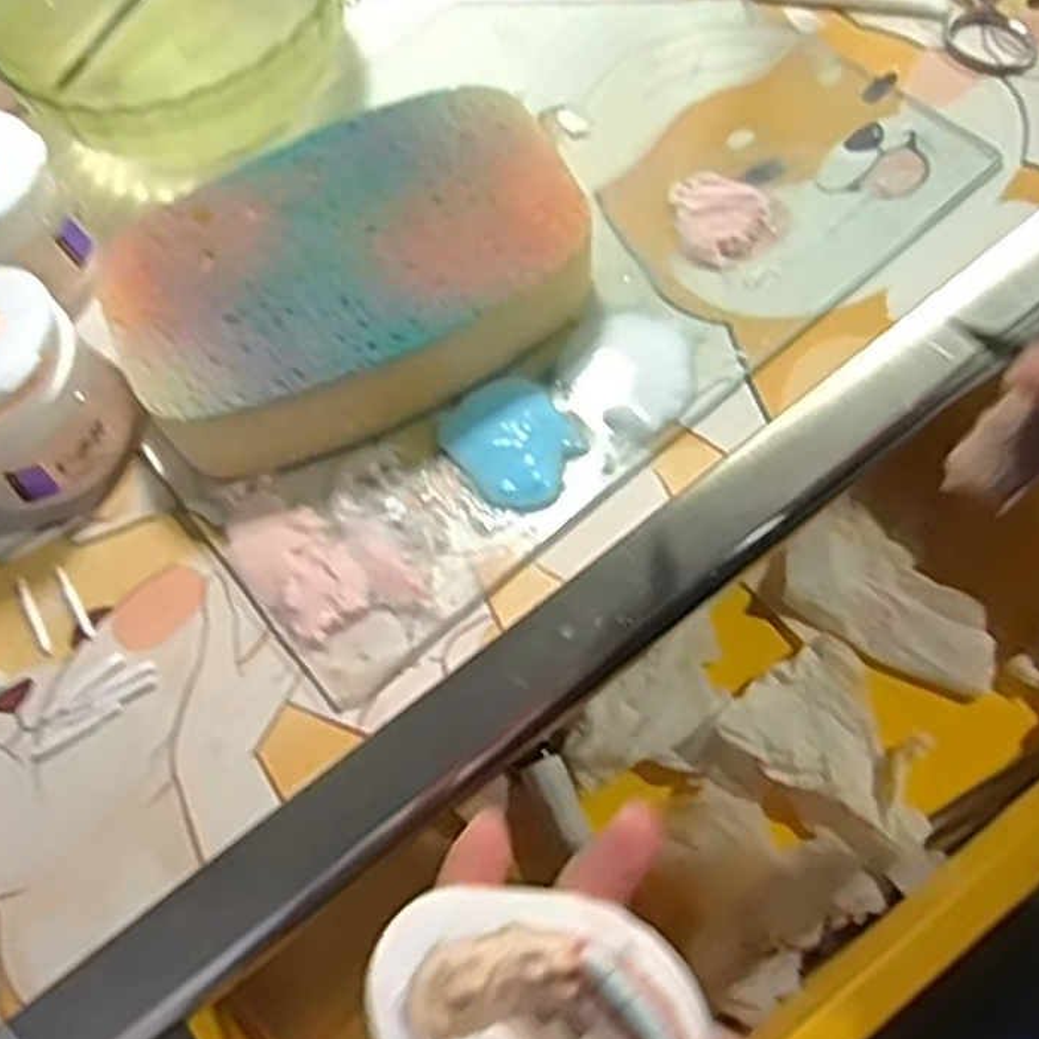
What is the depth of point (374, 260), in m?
0.292
